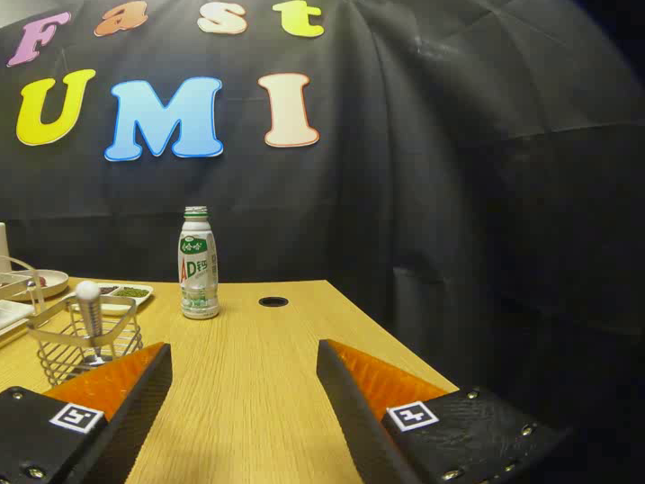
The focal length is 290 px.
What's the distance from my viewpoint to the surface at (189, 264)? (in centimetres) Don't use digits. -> forty-one centimetres
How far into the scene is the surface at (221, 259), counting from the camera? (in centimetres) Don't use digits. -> eighty centimetres
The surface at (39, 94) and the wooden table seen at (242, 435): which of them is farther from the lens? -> the surface at (39, 94)
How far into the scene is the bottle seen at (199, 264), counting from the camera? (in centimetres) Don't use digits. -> forty-two centimetres
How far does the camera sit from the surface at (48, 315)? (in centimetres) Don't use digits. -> sixteen centimetres
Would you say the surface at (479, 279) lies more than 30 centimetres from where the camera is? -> yep
